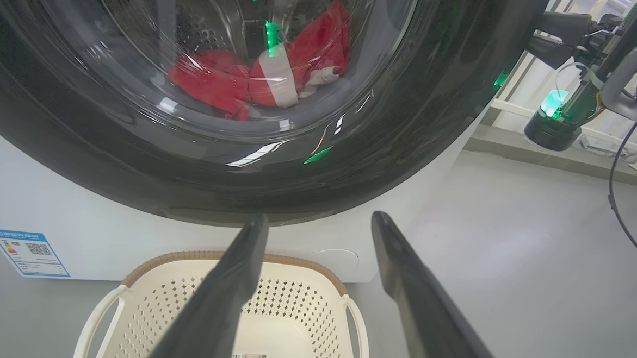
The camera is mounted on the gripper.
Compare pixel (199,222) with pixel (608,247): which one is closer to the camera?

Pixel (199,222)

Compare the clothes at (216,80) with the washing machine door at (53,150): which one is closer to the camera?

The washing machine door

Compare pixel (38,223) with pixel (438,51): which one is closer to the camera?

Pixel (438,51)

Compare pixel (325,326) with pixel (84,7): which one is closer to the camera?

Pixel (84,7)

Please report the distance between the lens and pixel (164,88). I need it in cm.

31 cm

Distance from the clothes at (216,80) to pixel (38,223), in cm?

30 cm

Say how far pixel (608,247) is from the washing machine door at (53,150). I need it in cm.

165 cm

